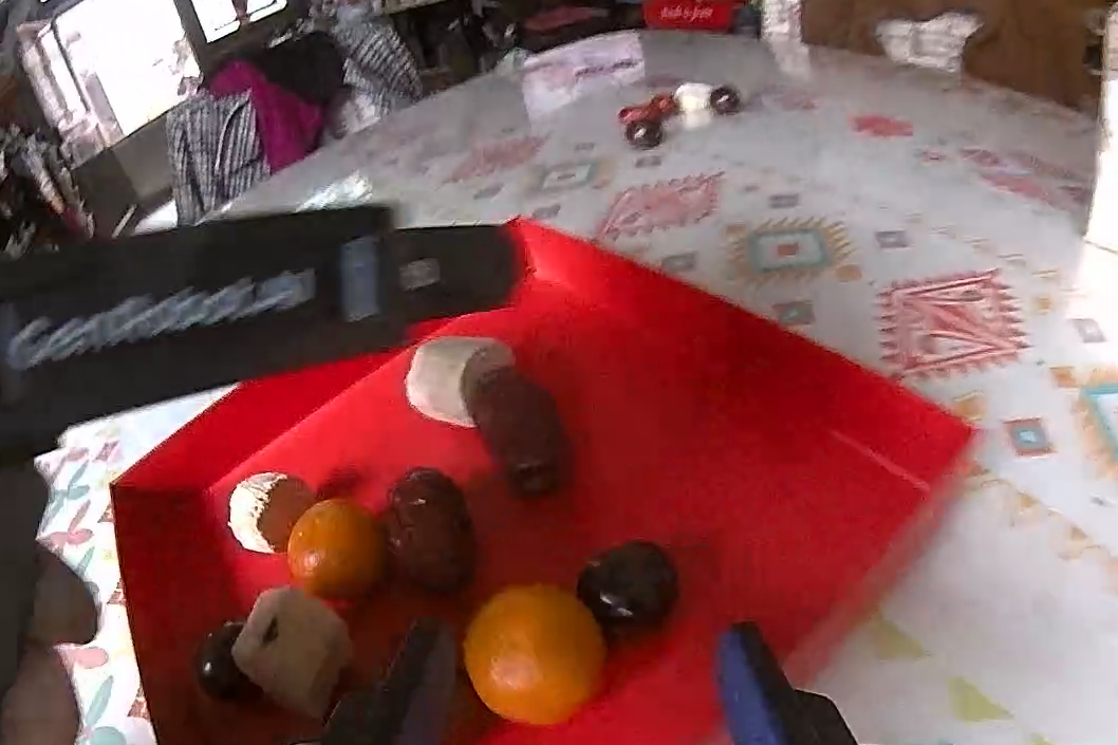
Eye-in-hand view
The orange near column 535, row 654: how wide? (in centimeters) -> I'd put it at 3.4 cm.
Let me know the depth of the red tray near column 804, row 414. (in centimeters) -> Looks like 21.3 cm.
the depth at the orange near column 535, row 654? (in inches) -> About 5.7 in.
